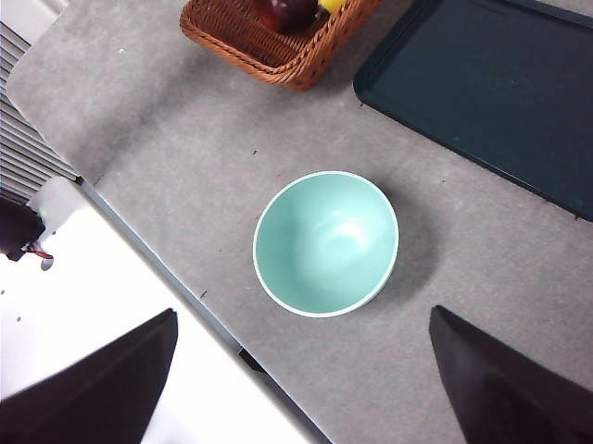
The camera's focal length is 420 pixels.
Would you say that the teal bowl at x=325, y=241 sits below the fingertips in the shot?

No.

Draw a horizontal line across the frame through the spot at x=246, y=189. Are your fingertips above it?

No.

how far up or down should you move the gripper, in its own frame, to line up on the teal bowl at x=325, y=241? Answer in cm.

Down by 8.2 cm.

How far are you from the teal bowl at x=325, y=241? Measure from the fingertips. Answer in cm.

25.4 cm.

